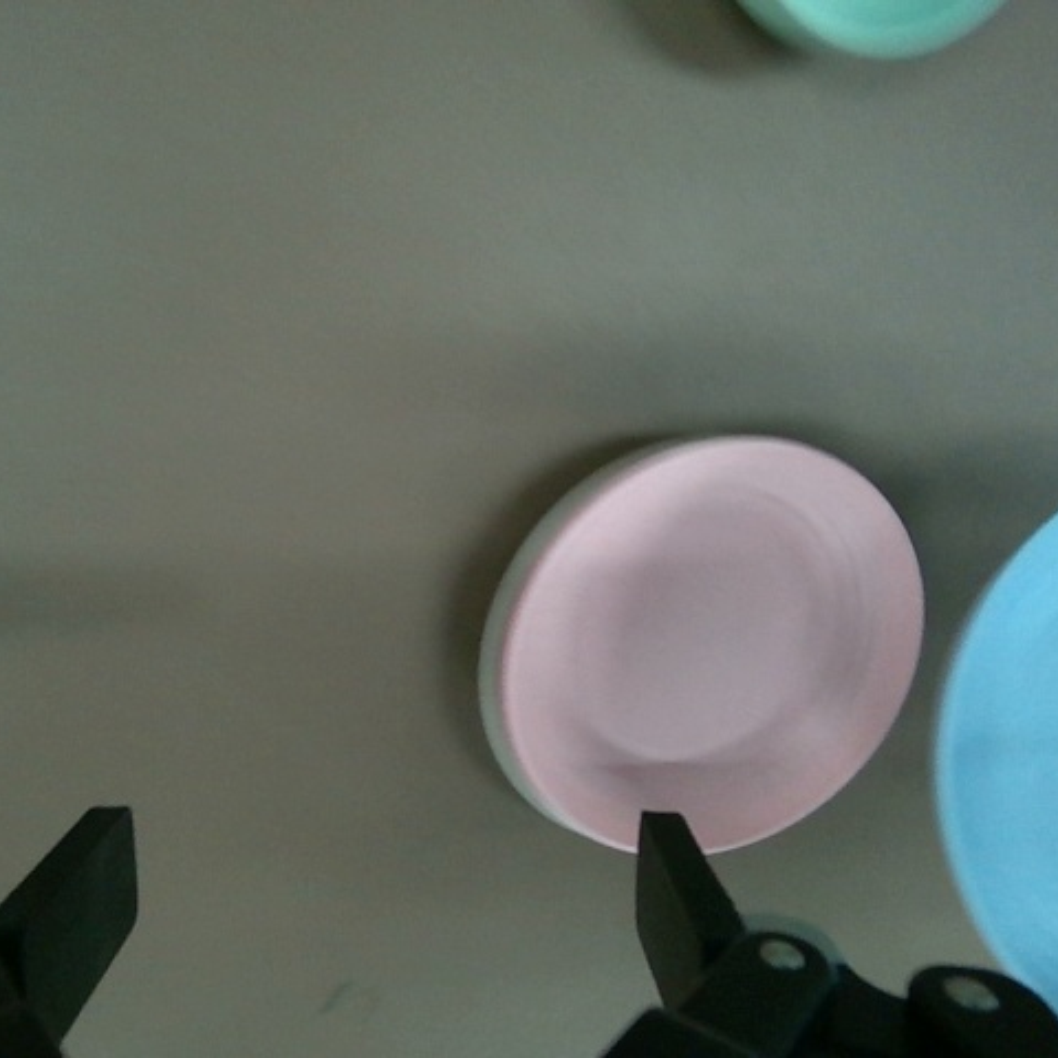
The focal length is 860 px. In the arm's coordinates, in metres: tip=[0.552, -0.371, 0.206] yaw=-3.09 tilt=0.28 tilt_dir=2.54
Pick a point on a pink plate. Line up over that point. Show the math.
Pink plate: pixel (704, 640)
Spot straight below the gripper: (306, 570)
Offset right in the picture ≈ 0.176 m
Offset up in the picture ≈ -0.044 m
Picture right, in the arm's axes = (cos(yaw), sin(yaw)) = (cos(-3.09), sin(-3.09)) = (-0.999, -0.052)
Picture up, in the arm's axes = (-sin(yaw), cos(yaw)) = (0.052, -0.999)
Move = offset right · picture right + offset up · picture up = 0.176 · (-0.999, -0.052) + (-0.044) · (0.052, -0.999) = (-0.178, 0.035) m
Goal = tip + move = (0.552, -0.371) + (-0.178, 0.035) = (0.374, -0.336) m
Length of the move = √((-0.178)² + 0.035²) = 0.181 m
Already lined up (within 0.02 m)? 0.181 ≥ 0.02, so no
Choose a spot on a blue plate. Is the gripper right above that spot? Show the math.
Blue plate: pixel (1037, 739)
Spot straight below the gripper: (306, 570)
Offset right in the picture ≈ 0.333 m
Offset up in the picture ≈ -0.098 m
Picture right, in the arm's axes = (cos(yaw), sin(yaw)) = (cos(-3.09), sin(-3.09)) = (-0.999, -0.052)
Picture up, in the arm's axes = (-sin(yaw), cos(yaw)) = (0.052, -0.999)
Move = offset right · picture right + offset up · picture up = 0.333 · (-0.999, -0.052) + (-0.098) · (0.052, -0.999) = (-0.338, 0.081) m
Goal = tip + move = (0.552, -0.371) + (-0.338, 0.081) = (0.214, -0.290) m
Length of the move = √((-0.338)² + 0.081²) = 0.348 m
Lined up (within 0.02 m)? 0.348 ≥ 0.02, so no
